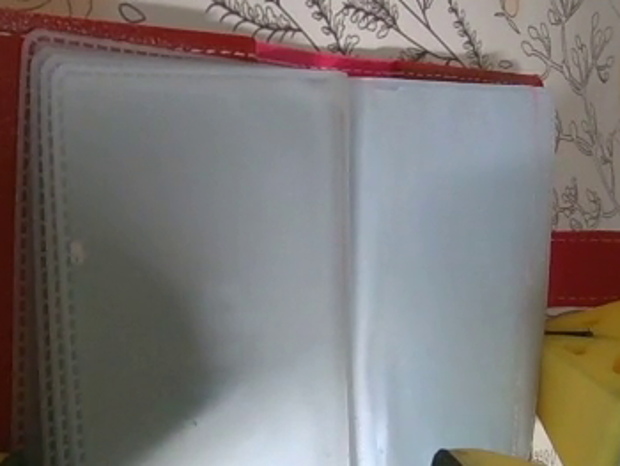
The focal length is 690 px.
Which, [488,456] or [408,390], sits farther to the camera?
[408,390]

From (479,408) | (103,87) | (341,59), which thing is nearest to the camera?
(103,87)

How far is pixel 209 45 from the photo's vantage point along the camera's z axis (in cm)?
11.2

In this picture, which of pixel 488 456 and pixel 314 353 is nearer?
pixel 488 456

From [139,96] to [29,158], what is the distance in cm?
1.8

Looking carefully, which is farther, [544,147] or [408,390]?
[544,147]

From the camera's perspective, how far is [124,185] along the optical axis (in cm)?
9.2

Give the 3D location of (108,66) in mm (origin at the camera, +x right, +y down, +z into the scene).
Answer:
(-27, -22, 89)

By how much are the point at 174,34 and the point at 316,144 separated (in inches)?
1.19

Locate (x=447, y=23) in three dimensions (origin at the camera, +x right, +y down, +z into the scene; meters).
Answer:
(0.031, -0.049, 0.165)

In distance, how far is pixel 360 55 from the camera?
0.144 m

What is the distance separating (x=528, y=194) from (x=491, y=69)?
34 millimetres

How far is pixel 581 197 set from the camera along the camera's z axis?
0.219m

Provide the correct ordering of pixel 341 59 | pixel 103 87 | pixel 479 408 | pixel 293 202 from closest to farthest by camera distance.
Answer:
1. pixel 103 87
2. pixel 293 202
3. pixel 341 59
4. pixel 479 408

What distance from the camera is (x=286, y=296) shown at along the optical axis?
0.117m

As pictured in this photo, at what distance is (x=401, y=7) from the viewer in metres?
0.153

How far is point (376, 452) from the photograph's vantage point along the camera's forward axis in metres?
0.142

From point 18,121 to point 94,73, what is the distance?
0.039 ft

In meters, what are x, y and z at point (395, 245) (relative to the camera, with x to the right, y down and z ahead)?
(0.016, 0.002, 0.139)

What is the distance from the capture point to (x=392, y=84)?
13.7cm

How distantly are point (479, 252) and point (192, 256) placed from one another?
79 mm

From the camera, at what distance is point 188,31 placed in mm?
110

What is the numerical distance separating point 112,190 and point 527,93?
0.373 feet
